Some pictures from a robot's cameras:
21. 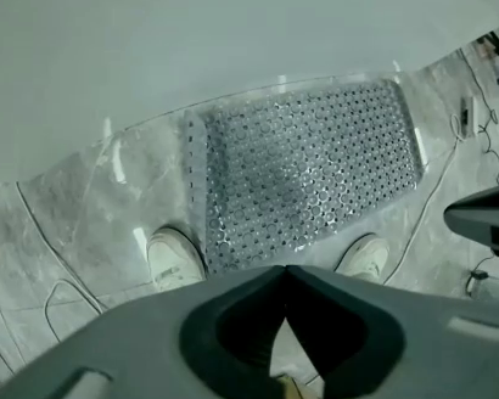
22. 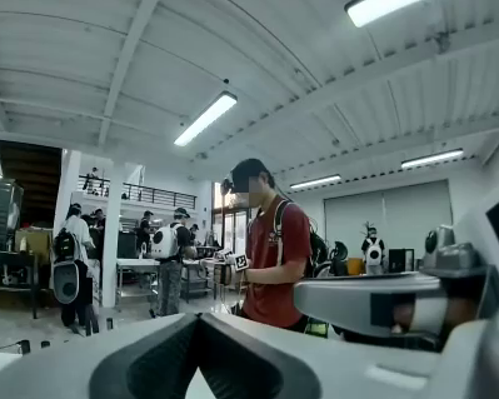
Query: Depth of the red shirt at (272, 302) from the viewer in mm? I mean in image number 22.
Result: 797 mm.
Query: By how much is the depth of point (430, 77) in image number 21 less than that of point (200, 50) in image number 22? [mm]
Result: 1191 mm.
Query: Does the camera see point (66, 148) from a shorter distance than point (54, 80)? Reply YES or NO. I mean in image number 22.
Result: NO.
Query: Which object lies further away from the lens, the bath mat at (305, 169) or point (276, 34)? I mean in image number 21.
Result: The bath mat at (305, 169).
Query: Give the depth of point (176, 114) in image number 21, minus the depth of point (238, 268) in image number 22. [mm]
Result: -430 mm.
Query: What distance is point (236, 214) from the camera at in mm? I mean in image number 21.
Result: 409 mm.
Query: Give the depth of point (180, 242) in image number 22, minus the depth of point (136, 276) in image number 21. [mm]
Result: 1883 mm.
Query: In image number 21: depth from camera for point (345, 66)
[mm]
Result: 350 mm.
